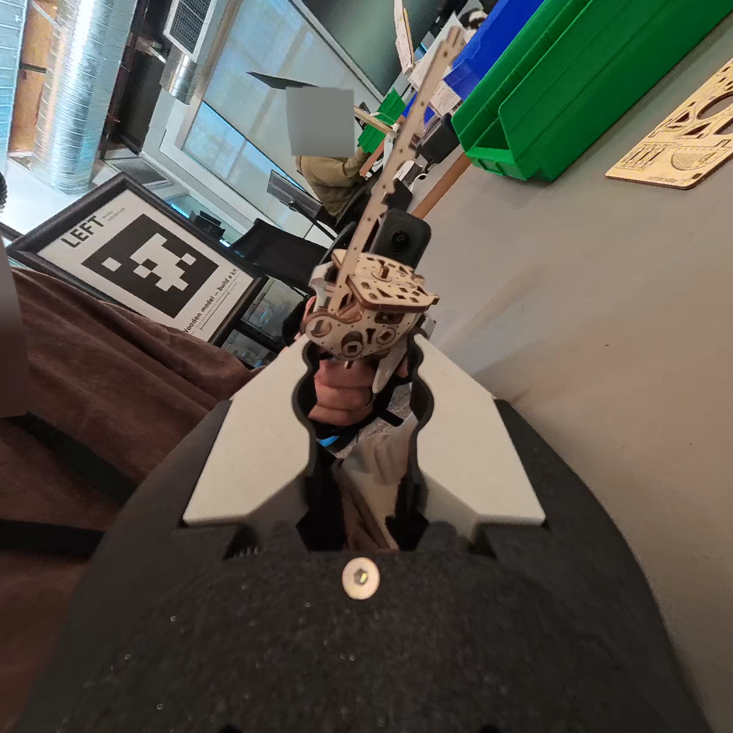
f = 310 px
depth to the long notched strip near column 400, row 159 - 9.6 centimeters
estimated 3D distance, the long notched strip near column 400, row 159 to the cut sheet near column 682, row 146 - 27.5 centimeters
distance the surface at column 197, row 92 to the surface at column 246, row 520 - 579.8 centimeters
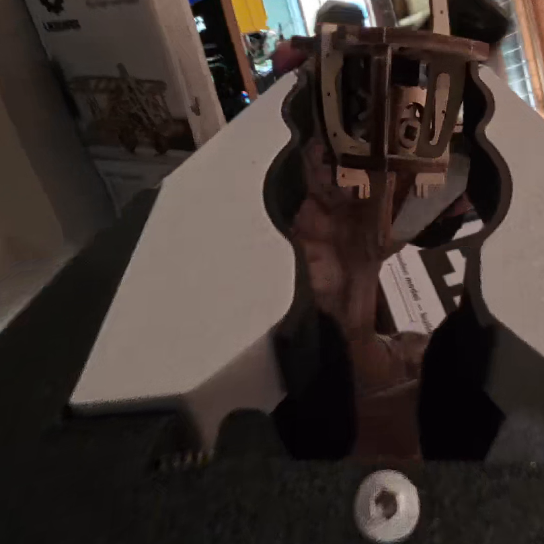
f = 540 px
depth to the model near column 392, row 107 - 12.5 centimeters
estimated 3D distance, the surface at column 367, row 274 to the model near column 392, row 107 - 17.8 centimeters
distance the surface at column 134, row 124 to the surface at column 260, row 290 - 25.6 centimeters
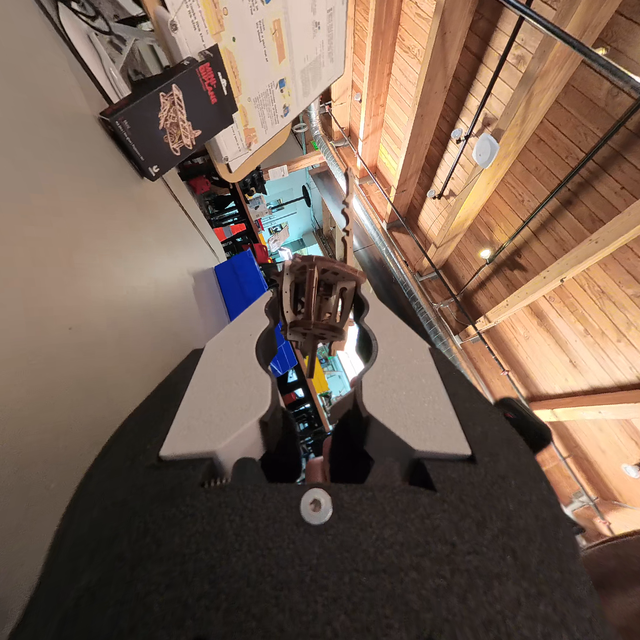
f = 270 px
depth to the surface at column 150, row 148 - 39.3 centimeters
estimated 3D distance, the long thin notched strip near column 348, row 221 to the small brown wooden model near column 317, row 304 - 5.8 centimeters
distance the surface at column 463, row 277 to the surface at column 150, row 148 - 449.4 centimeters
